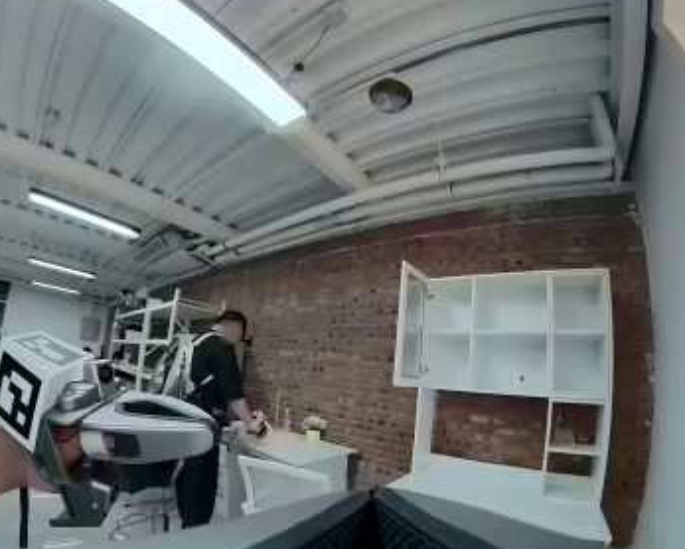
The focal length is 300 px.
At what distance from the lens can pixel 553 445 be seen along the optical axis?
108.2cm

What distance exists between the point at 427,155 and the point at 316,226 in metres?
1.06

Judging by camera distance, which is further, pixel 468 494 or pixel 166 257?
pixel 166 257

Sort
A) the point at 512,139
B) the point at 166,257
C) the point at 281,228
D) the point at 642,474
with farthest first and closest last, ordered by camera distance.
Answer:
the point at 166,257 → the point at 281,228 → the point at 512,139 → the point at 642,474

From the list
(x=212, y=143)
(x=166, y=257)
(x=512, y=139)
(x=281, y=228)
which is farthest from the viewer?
(x=166, y=257)

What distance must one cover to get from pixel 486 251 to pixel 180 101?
2.33 m

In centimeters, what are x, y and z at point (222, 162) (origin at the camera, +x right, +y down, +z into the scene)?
(-101.9, -97.2, 254.1)

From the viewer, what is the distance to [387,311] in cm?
225.7

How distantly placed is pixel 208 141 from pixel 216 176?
50.1cm

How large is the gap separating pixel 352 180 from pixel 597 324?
6.310 ft

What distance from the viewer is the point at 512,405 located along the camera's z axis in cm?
148.6

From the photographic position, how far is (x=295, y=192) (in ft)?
9.56

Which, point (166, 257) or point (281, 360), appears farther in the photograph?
point (166, 257)

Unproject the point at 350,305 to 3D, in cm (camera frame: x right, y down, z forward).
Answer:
(6.2, 24.9, 249.1)

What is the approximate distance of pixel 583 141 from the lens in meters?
1.65

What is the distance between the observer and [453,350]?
1.77 metres

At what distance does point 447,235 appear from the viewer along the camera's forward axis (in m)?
2.17

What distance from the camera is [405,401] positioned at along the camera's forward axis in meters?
1.91

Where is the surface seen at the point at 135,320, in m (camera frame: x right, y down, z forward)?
(-3.468, 0.621, 4.543)

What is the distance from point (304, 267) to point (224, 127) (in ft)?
4.63

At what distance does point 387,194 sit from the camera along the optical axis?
2.06 m

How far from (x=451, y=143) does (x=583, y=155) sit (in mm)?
904

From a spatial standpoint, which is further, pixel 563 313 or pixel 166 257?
pixel 166 257
